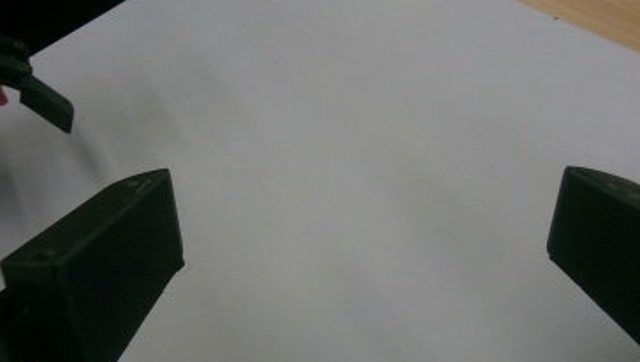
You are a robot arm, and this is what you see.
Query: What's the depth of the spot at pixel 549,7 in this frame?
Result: 13.7in.
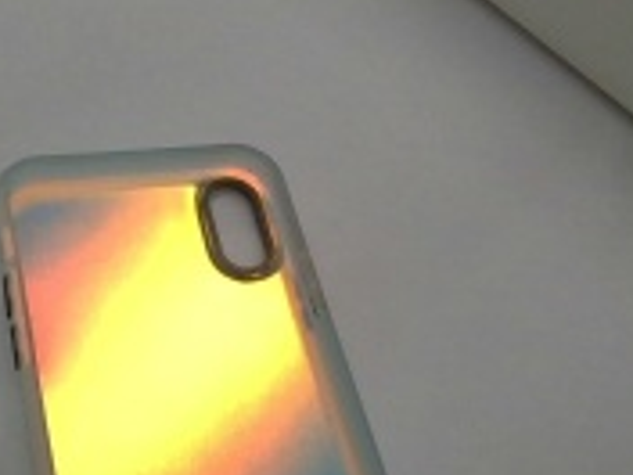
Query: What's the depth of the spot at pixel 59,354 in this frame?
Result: 6.8in.
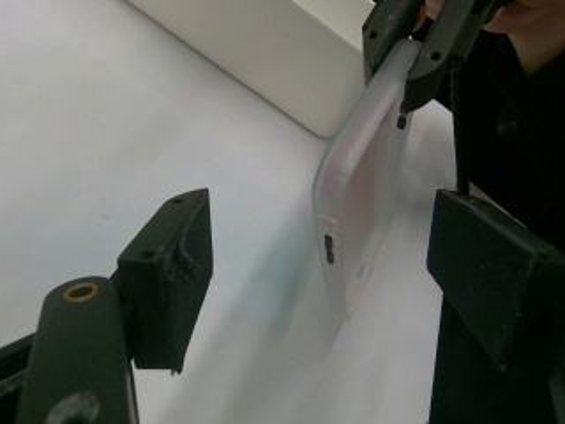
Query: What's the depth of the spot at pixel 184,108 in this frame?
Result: 12.1in.
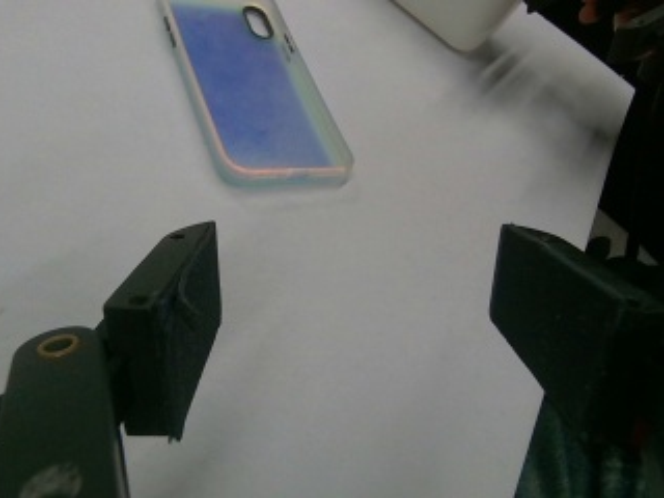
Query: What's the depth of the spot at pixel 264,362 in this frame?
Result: 6.8in.
